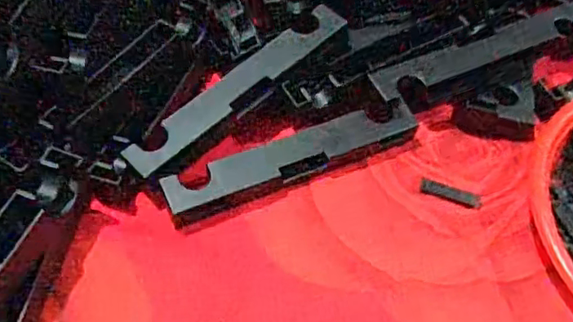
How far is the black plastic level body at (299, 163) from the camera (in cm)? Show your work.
Edge pixels: (168, 204), (411, 112)
Actual size ≈ 18.8 cm
Size in pixels = √((411 - 168)² + (204 - 112)²) = 260 px
Focal length ≈ 590 px
Depth = focal length · actual size / size in pixels = 590 · 18.8 / 260 = 42.7 cm
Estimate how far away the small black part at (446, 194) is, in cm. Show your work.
Edge pixels: (420, 184), (481, 203)
Actual size ≈ 4.7 cm
Size in pixels = √((481 - 420)² + (203 - 184)²) = 64 px
Depth = focal length · actual size / size in pixels = 590 · 4.7 / 64 = 43.3 cm
